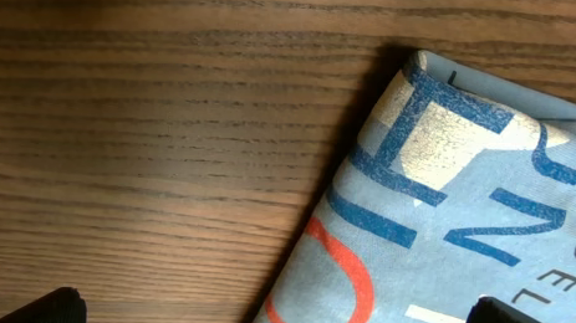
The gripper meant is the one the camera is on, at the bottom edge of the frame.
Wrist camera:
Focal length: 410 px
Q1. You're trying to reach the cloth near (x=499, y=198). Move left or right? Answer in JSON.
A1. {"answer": "right"}

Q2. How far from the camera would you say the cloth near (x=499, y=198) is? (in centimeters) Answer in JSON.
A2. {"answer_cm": 14.2}

